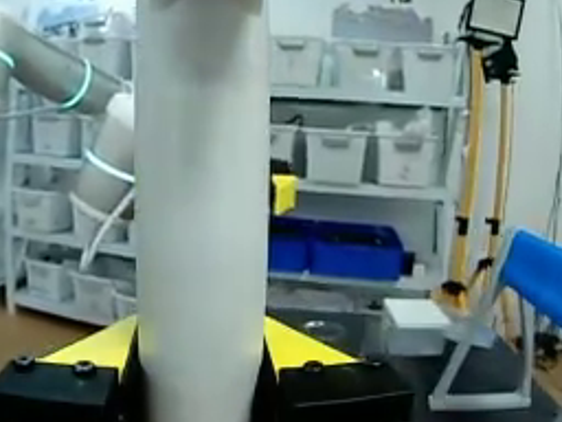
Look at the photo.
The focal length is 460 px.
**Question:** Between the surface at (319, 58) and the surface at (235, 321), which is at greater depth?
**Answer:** surface at (319, 58)

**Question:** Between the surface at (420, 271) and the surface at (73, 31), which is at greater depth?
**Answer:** surface at (73, 31)

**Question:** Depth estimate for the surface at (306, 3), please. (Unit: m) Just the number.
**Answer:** 2.50

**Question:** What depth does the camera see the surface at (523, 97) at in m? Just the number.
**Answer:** 2.45

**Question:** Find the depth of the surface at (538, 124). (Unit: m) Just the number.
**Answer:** 2.46

